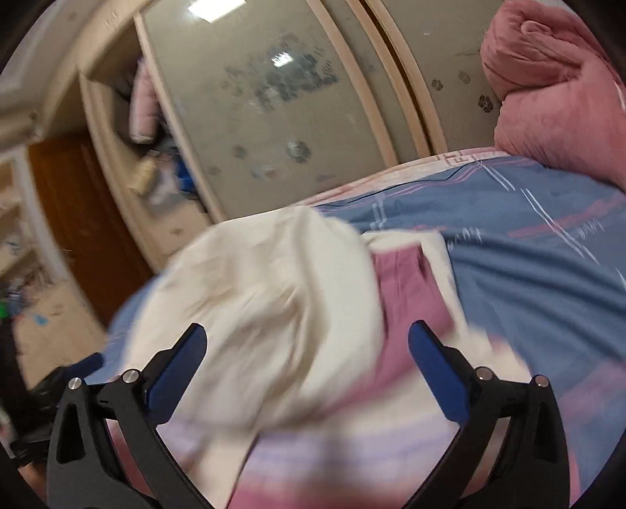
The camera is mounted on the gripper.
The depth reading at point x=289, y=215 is 30.8 centimeters.
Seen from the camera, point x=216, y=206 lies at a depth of 102.3 centimeters.
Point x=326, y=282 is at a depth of 21.6 centimeters.
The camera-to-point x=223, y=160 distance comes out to 92.9 centimeters.
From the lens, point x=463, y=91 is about 63.7 centimeters away.
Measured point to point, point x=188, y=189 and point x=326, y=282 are 106.7 centimeters apart.
